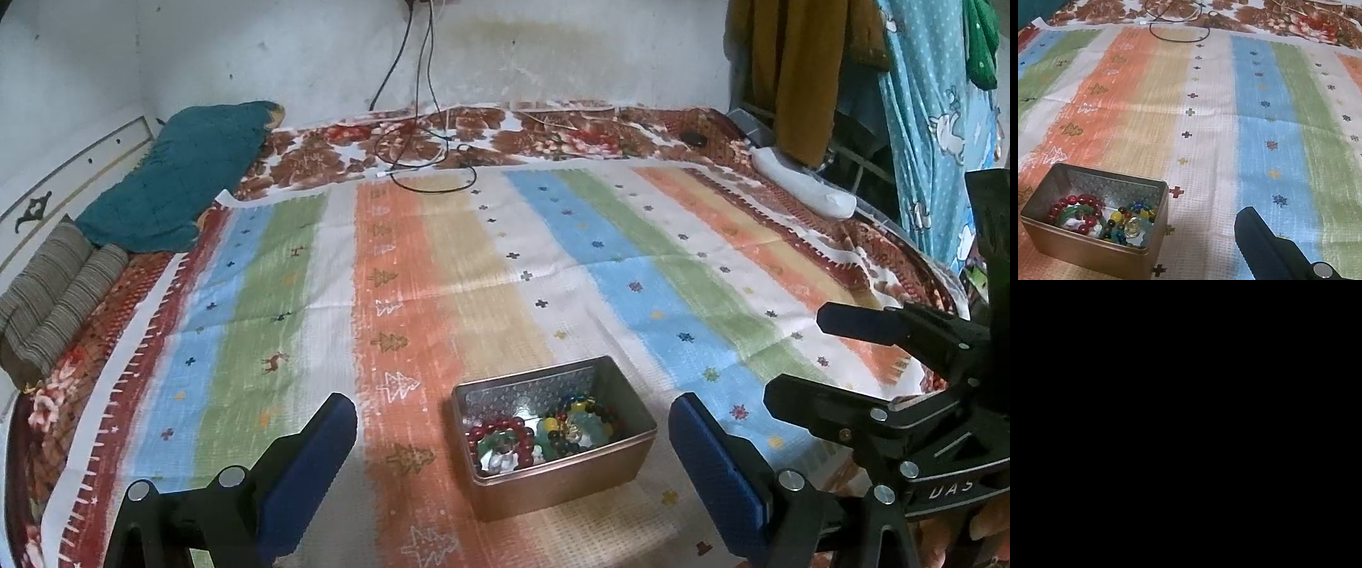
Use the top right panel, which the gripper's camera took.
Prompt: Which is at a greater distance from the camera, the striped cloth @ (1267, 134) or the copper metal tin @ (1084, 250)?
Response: The striped cloth

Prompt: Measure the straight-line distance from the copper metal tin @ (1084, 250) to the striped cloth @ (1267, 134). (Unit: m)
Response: 0.341 m

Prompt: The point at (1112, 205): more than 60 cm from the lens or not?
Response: No

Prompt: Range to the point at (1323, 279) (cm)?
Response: 7.3 cm

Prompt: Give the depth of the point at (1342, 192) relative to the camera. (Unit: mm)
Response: 382 mm

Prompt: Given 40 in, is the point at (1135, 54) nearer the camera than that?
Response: Yes

